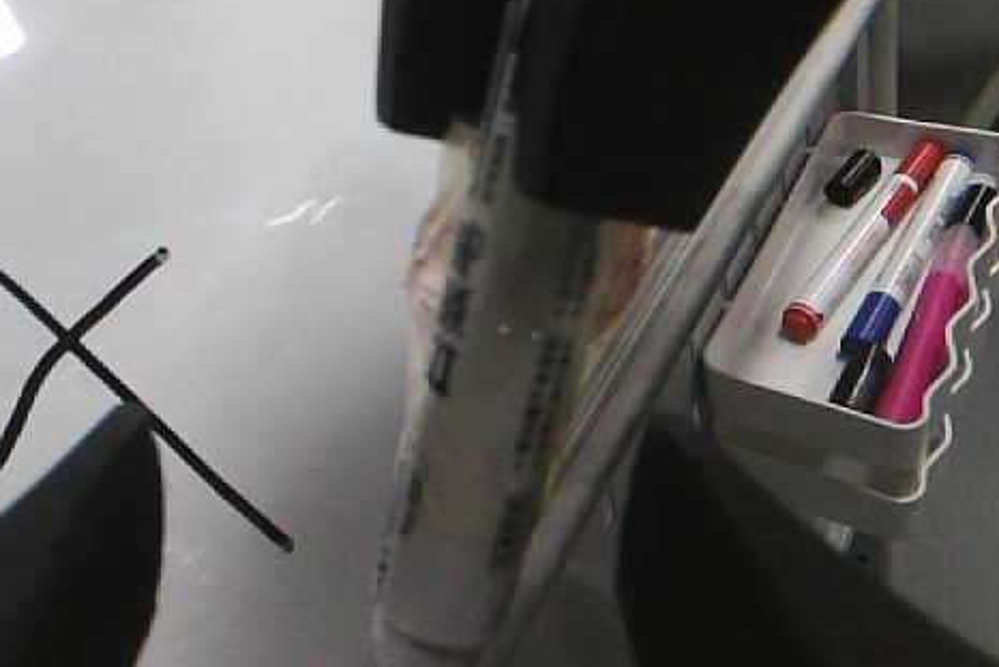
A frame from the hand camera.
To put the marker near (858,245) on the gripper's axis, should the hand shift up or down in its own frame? Down.
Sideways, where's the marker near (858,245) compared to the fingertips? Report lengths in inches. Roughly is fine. Right by 9 inches.
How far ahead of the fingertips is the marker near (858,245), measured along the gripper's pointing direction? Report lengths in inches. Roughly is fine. 14 inches.
